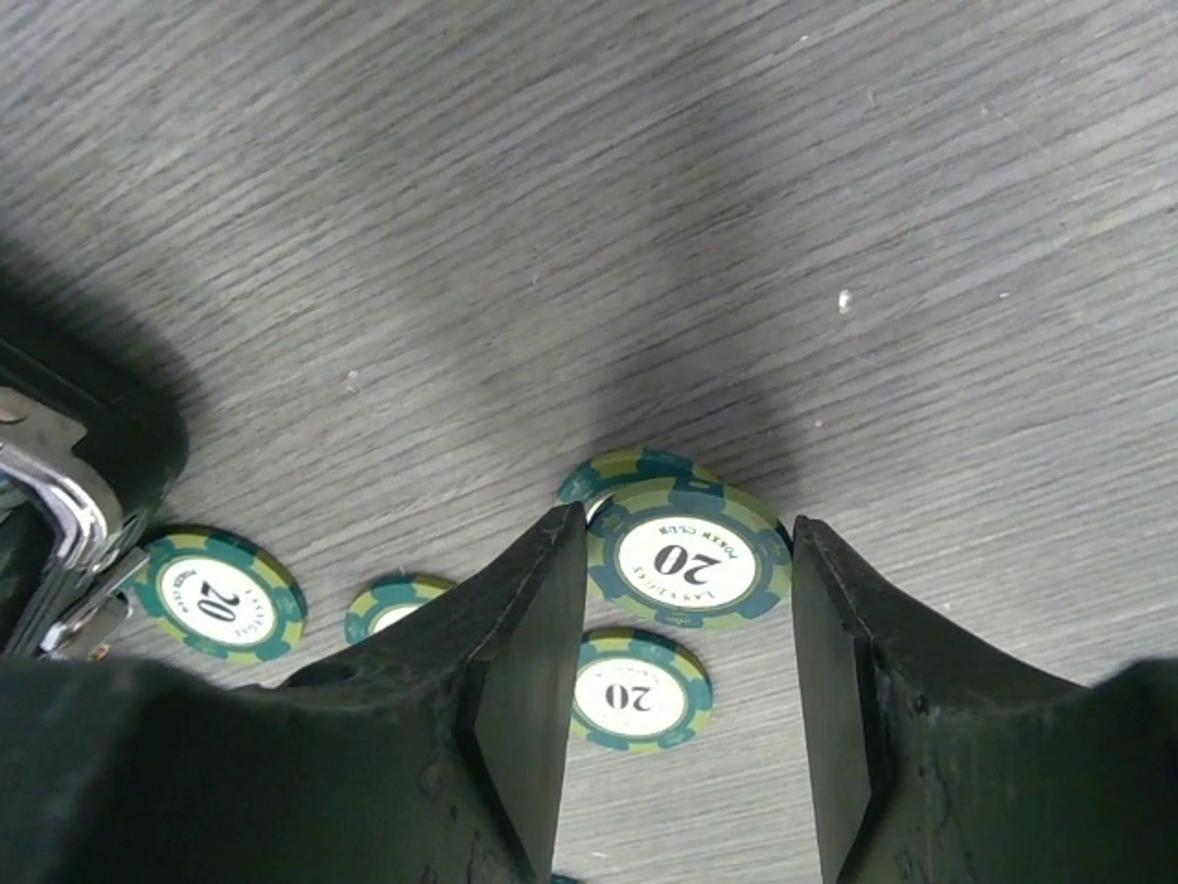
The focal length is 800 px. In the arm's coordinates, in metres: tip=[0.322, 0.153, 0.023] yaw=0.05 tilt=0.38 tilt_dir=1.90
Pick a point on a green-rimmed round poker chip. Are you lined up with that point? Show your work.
Green-rimmed round poker chip: pixel (685, 542)
Where the gripper would land: (689, 527)
Offset right in the image ≈ -0.001 m
Offset up in the image ≈ -0.004 m
Image right, in the arm's axes = (cos(yaw), sin(yaw)) = (cos(0.05), sin(0.05)) = (0.999, 0.050)
Image up, in the arm's axes = (-sin(yaw), cos(yaw)) = (-0.050, 0.999)
Move = offset right × image right + offset up × image up = -0.001 × (0.999, 0.050) + (-0.004) × (-0.050, 0.999) = (-0.001, -0.004) m
New position = tip + move = (0.322, 0.153) + (-0.001, -0.004) = (0.321, 0.149) m
Length of the move = √((-0.001)² + (-0.004)²) = 0.004 m
Lined up (within 0.02 m)? 0.004 < 0.02, so yes
